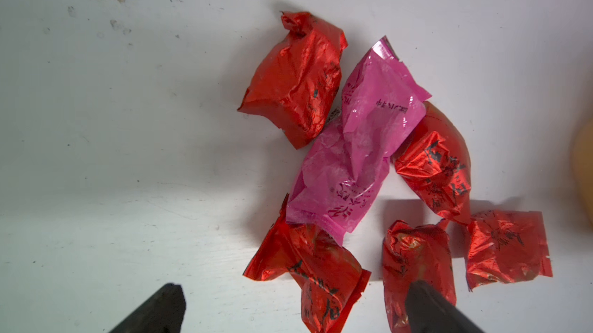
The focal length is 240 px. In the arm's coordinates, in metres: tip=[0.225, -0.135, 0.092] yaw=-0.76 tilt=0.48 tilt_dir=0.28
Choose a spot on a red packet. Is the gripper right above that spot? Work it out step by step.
Red packet: pixel (290, 95)
Spot straight below the gripper: (276, 239)
Gap right in the image: about 0.008 m
Gap up in the image: about 0.083 m
Image right, in the arm's axes = (cos(yaw), sin(yaw)) = (cos(-0.76), sin(-0.76)) = (0.725, -0.689)
Image up, in the arm's axes = (-sin(yaw), cos(yaw)) = (0.689, 0.725)
Move = gap right * image right + gap up * image up = 0.008 * (0.725, -0.689) + 0.083 * (0.689, 0.725) = (0.063, 0.055) m
Goal = tip + move = (0.225, -0.135) + (0.063, 0.055) = (0.288, -0.080) m
Distance to move = sqrt(0.063^2 + 0.055^2) = 0.084 m
Lined up (within 0.02 m)? 0.084 >= 0.02, so no
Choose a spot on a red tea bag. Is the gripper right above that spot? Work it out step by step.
Red tea bag: pixel (299, 250)
Spot straight below the gripper: (276, 239)
Gap right in the image: about 0.013 m
Gap up in the image: about -0.006 m
Image right, in the arm's axes = (cos(yaw), sin(yaw)) = (cos(-0.76), sin(-0.76)) = (0.725, -0.689)
Image up, in the arm's axes = (-sin(yaw), cos(yaw)) = (0.689, 0.725)
Move = gap right * image right + gap up * image up = 0.013 * (0.725, -0.689) + (-0.006) * (0.689, 0.725) = (0.005, -0.013) m
Goal = tip + move = (0.225, -0.135) + (0.005, -0.013) = (0.230, -0.148) m
Distance to move = sqrt(0.005^2 + (-0.013)^2) = 0.014 m
Lined up (within 0.02 m)? 0.014 < 0.02, so yes
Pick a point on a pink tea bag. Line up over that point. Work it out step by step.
Pink tea bag: pixel (346, 165)
Spot straight below the gripper: (276, 239)
Gap right in the image: about 0.044 m
Gap up in the image: about 0.043 m
Image right, in the arm's axes = (cos(yaw), sin(yaw)) = (cos(-0.76), sin(-0.76)) = (0.725, -0.689)
Image up, in the arm's axes = (-sin(yaw), cos(yaw)) = (0.689, 0.725)
Move = gap right * image right + gap up * image up = 0.044 * (0.725, -0.689) + 0.043 * (0.689, 0.725) = (0.062, 0.001) m
Goal = tip + move = (0.225, -0.135) + (0.062, 0.001) = (0.287, -0.134) m
Distance to move = sqrt(0.062^2 + 0.001^2) = 0.062 m
Lined up to begin with (within 0.02 m)? 0.062 >= 0.02, so no
